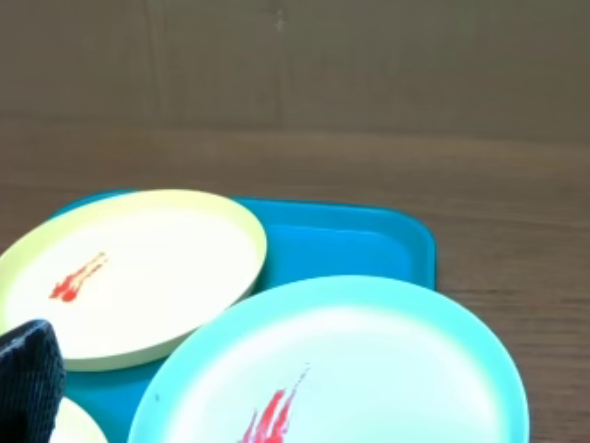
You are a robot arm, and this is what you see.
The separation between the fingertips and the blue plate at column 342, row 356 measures 25 centimetres.
